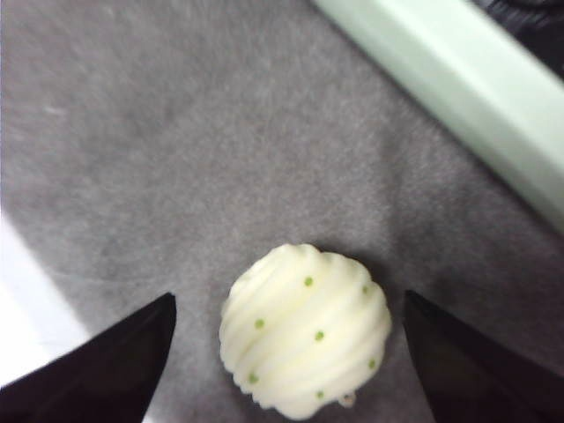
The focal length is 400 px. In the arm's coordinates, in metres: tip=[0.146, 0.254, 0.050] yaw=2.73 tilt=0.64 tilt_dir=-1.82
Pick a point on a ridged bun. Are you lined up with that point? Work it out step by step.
Ridged bun: pixel (304, 330)
Going straight down, the gripper lands at: (292, 305)
Gap right in the picture ≈ 0.004 m
Gap up in the picture ≈ -0.007 m
Picture right, in the arm's axes = (cos(yaw), sin(yaw)) = (cos(2.73), sin(2.73)) = (-0.916, 0.400)
Picture up, in the arm's axes = (-sin(yaw), cos(yaw)) = (-0.400, -0.916)
Move = gap right · picture right + gap up · picture up = 0.004 · (-0.916, 0.400) + (-0.007) · (-0.400, -0.916) = (-0.001, 0.008) m
Goal = tip + move = (0.146, 0.254) + (-0.001, 0.008) = (0.145, 0.262) m
Distance to move = √((-0.001)² + 0.008²) = 0.008 m
Lined up (within 0.02 m)? 0.008 < 0.02, so yes
